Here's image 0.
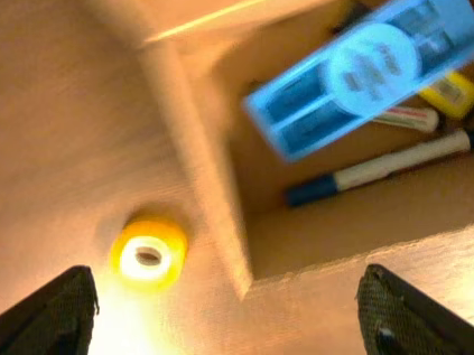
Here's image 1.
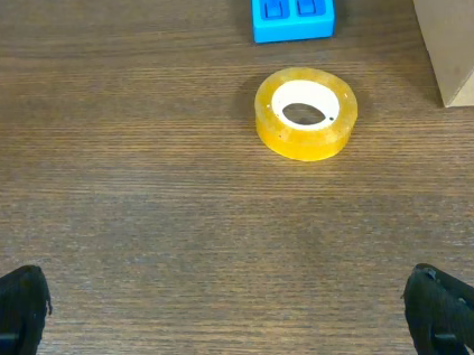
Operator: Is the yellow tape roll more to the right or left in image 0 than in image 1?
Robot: left
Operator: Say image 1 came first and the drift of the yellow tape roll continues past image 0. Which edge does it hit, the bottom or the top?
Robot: the bottom
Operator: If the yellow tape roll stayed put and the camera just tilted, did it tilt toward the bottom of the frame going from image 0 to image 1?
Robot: yes
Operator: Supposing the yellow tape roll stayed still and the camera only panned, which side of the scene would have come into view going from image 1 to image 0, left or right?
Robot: right
